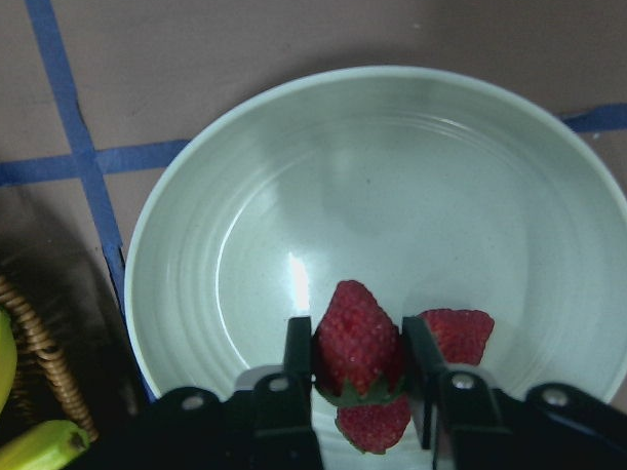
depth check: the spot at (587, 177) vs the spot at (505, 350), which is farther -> the spot at (505, 350)
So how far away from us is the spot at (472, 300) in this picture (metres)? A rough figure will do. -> about 0.20m
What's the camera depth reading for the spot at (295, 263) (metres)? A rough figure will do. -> about 0.20m
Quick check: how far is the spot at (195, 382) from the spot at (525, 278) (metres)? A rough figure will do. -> about 0.15m
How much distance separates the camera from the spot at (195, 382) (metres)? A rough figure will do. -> about 0.21m
